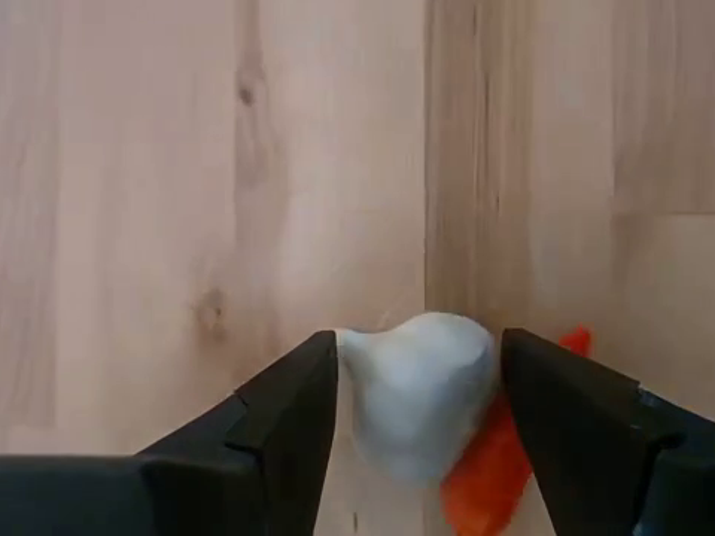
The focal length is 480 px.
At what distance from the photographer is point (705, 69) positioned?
11.7cm

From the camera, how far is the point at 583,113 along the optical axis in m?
0.118

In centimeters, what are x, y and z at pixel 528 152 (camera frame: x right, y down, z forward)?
(4.2, -2.8, 11.8)

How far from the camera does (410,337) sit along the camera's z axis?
11.1 centimetres

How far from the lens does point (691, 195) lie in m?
0.116

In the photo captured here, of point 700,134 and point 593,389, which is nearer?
point 593,389

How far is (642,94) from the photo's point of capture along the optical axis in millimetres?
117

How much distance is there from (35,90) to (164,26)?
36mm

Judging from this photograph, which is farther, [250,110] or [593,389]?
[250,110]

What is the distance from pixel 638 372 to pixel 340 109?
0.099m

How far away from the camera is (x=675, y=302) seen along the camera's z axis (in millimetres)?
116

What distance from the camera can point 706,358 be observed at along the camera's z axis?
0.381 feet

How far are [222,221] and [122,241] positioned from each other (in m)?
0.026

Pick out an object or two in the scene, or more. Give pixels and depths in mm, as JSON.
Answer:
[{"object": "white bulb", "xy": [416, 395], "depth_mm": 106}]

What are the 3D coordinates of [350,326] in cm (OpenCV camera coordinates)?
(-0.2, 1.5, 11.9)

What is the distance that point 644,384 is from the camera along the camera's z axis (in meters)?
0.117

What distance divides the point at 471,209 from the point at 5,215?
11.7cm

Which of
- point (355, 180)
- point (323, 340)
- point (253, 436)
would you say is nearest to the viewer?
point (253, 436)
